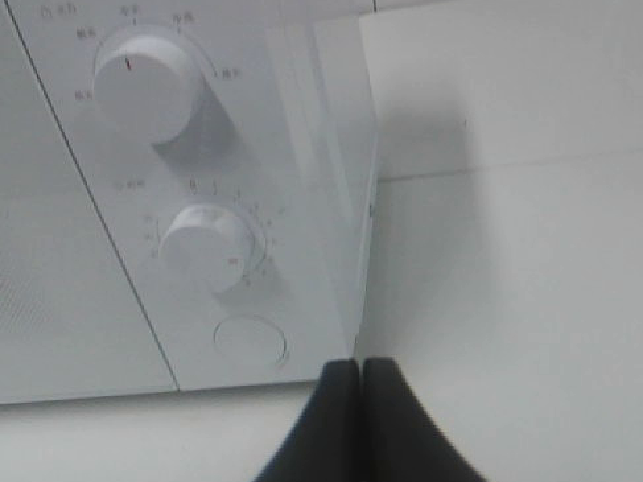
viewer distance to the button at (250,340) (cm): 32.6
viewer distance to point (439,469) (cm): 8.0
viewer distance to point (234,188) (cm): 27.8
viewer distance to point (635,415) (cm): 29.6
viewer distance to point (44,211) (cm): 29.3
